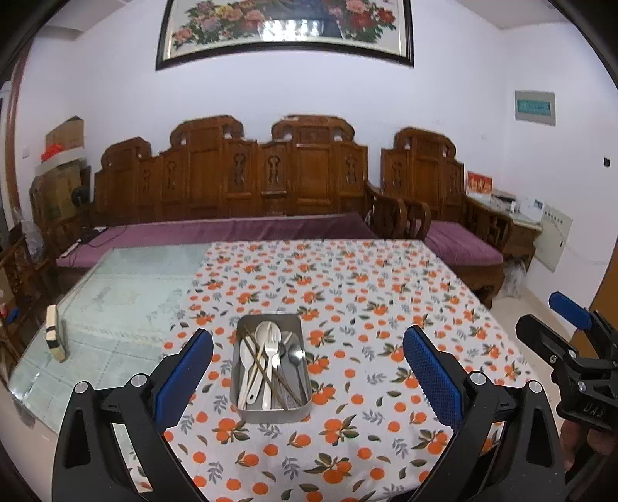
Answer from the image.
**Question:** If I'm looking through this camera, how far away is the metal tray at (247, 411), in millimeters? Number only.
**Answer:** 279

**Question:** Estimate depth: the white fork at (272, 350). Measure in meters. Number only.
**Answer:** 0.408

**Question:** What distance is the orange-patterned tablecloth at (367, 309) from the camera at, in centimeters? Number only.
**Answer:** 55.6

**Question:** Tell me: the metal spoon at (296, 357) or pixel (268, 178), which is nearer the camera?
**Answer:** metal spoon at (296, 357)

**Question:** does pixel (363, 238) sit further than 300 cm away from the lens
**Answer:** No.

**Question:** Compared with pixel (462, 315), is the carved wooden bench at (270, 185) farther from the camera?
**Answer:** Yes.

